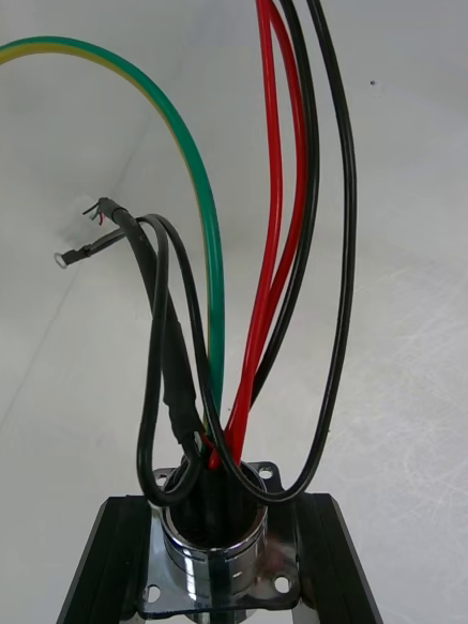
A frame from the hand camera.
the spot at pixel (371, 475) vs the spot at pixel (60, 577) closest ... The spot at pixel (371, 475).
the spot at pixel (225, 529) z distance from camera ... 88 mm.
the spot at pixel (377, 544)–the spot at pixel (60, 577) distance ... 196 mm.
